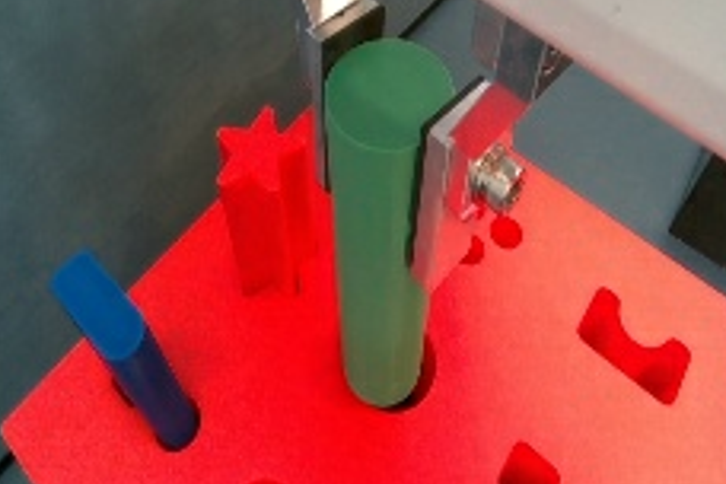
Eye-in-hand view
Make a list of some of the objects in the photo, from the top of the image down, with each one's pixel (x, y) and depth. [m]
1. red star-shaped peg: [262, 179], 0.180 m
2. blue oval peg: [84, 288], 0.161 m

